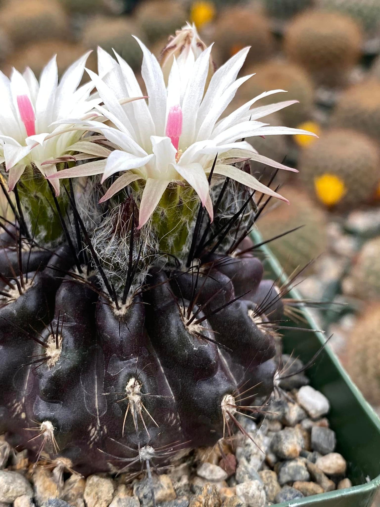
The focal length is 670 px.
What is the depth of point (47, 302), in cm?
14.0
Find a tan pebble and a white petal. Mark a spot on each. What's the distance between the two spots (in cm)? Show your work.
Tan pebble: pixel (332, 464), depth ≈ 16.1 cm
White petal: pixel (194, 97), depth ≈ 13.3 cm
Difference across the image ≈ 8.8 cm
Depth difference = 16.1 - 13.3 = 2.8 cm
Total distance = √(difference across the image² + depth difference²) = √(8.8² + 2.8²) = 9.2 cm
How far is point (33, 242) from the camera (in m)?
0.143
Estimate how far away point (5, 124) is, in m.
0.134
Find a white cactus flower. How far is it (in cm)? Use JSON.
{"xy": [177, 126], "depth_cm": 13.0}
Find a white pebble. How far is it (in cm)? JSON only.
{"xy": [313, 401], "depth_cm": 17.5}
